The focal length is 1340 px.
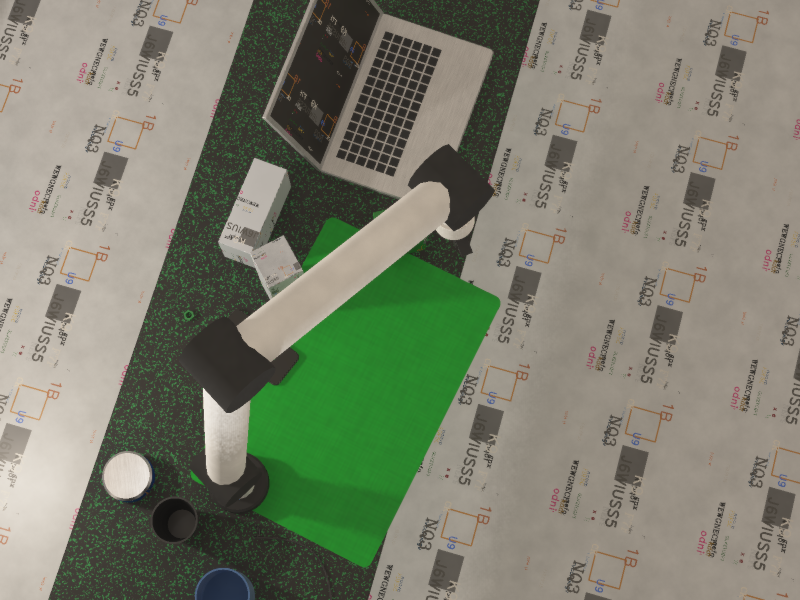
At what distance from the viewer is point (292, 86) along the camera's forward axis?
7.570ft

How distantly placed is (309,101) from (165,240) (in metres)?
0.88

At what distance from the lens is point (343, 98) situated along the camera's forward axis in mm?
2447

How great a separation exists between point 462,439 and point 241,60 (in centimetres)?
101.3

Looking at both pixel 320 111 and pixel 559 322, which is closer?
pixel 320 111

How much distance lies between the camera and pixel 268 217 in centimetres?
234.0

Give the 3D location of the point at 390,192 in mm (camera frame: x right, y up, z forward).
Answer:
(-17, 194, 2422)

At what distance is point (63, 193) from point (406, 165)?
1067 millimetres

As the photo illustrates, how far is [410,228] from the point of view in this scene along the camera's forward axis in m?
1.71

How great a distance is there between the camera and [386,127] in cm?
245.1

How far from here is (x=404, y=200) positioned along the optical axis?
172.9 cm

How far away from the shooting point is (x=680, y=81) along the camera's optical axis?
10.545 ft

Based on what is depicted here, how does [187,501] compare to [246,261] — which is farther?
[246,261]

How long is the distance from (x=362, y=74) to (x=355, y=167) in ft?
0.59

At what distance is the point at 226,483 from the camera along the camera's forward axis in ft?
6.79

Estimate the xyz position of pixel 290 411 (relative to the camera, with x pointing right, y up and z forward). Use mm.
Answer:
(-191, -194, 2339)

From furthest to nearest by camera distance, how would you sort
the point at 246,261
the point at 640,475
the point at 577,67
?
the point at 577,67 → the point at 640,475 → the point at 246,261
